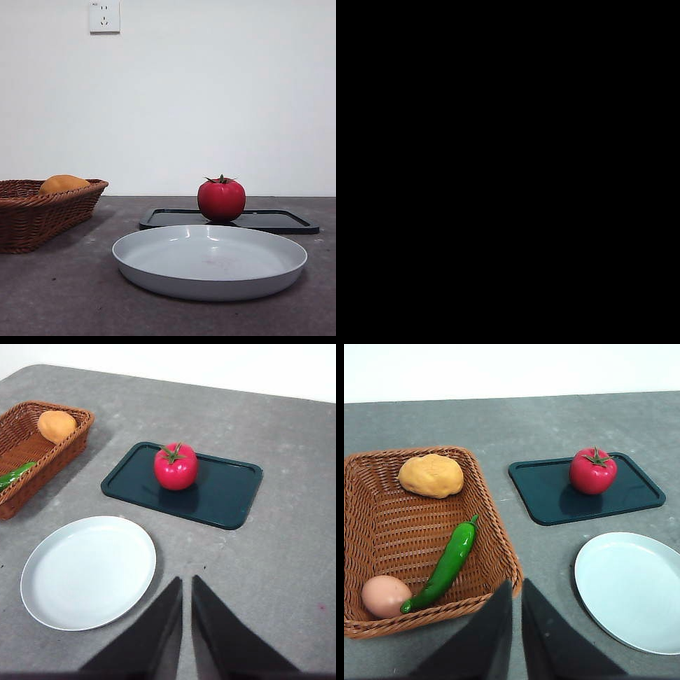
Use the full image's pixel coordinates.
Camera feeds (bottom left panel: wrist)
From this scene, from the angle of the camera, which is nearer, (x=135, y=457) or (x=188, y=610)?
(x=188, y=610)

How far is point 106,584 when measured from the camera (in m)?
0.441

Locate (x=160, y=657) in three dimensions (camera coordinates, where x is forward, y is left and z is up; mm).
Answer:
(75, 2, -34)

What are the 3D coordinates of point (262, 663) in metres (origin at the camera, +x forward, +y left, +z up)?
(0.067, -0.020, -0.033)

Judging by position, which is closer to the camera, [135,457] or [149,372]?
[135,457]

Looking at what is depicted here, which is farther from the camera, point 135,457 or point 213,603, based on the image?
point 135,457

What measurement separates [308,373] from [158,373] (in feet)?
1.256

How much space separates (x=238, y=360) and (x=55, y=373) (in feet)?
1.755

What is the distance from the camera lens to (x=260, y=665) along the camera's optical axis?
0.067 meters

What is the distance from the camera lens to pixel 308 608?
39.2 cm

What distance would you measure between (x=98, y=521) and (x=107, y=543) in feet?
0.143

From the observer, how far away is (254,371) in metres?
0.746

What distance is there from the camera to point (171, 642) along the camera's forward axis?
90 millimetres

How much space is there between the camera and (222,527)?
490 mm

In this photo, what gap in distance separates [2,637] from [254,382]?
0.726 metres

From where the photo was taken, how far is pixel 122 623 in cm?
40.3

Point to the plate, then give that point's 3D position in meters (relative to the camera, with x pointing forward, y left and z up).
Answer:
(61, 596), at (0.435, 0.142, -0.114)

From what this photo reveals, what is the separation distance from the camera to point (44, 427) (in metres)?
0.631
